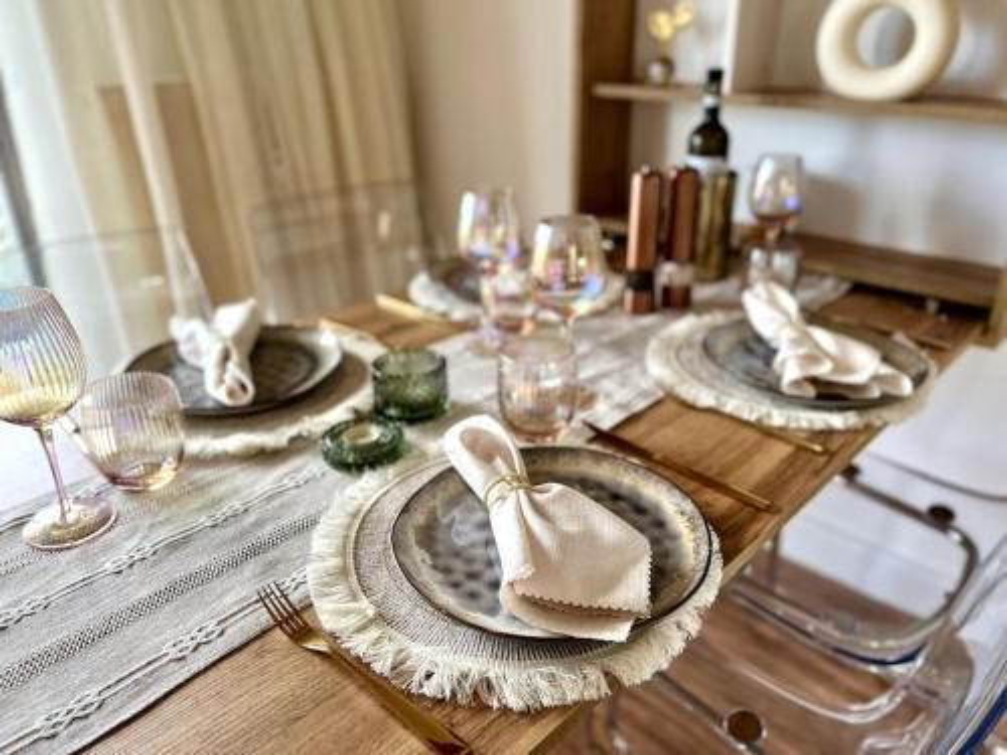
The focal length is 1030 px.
Operator: Who is nearer to the camera, the folded napkin located at (552, 542) or the gold cutlery located at (683, 470)?
Robot: folded napkin
Operator: Who is nearer to the camera, the stemmed glass located at (488, 238) or the round fringed placemat located at (454, 645)?
Robot: round fringed placemat
Operator: Who is nearer to the camera, the clear water glass located at (133, 429) or the spot at pixel (846, 125)?
Robot: clear water glass located at (133, 429)
Operator: Who is nearer to the camera, the spot at pixel (160, 276) or the dinner plate located at (472, 552)?
Robot: dinner plate located at (472, 552)
Operator: Who is nearer to the camera, the spot at pixel (71, 160) or the spot at pixel (657, 645)?
Robot: spot at pixel (657, 645)
